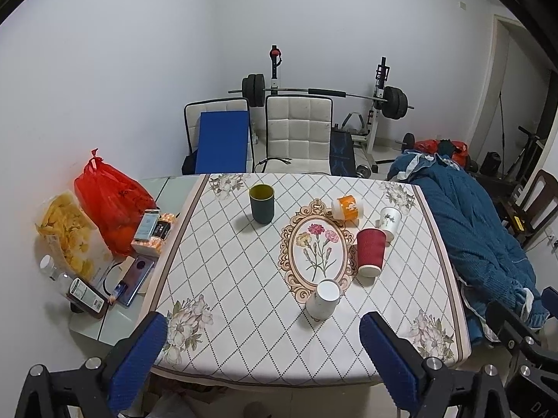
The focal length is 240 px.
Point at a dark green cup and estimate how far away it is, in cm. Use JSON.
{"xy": [261, 193], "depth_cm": 69.0}
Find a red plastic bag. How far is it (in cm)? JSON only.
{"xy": [114, 200], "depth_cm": 62.2}
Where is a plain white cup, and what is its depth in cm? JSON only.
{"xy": [321, 304], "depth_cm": 49.1}
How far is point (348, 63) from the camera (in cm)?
167.6
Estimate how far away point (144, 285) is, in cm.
61.8
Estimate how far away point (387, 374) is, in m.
0.077
